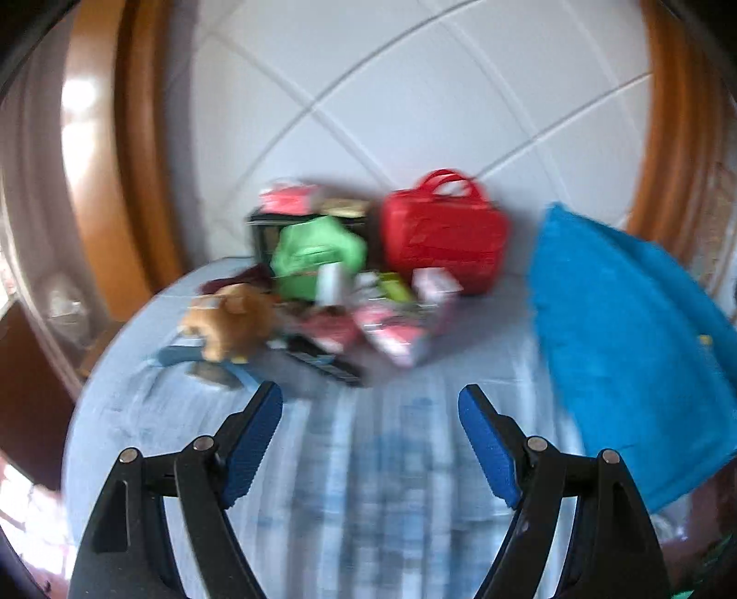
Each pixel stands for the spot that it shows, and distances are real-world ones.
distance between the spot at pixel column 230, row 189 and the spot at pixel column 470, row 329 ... 737 millimetres
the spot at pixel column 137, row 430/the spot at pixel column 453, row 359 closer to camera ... the spot at pixel column 137, row 430
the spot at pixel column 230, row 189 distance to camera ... 688 millimetres
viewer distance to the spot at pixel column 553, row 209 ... 460 millimetres
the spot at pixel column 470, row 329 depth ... 596 millimetres
